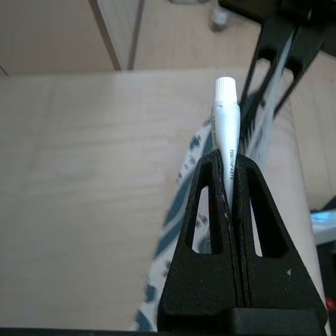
> Which one is closer up, the surface at (61, 273) or the surface at (72, 163)?
surface at (61, 273)
> Which is nearer in depth, the surface at (83, 41) or the surface at (62, 279)?
surface at (62, 279)
> Which object lies further away from the lens, the surface at (2, 220) or the surface at (300, 241)?
surface at (2, 220)
> Report the depth value at the surface at (274, 182). Answer in cm. Leave out the unit.
26.4
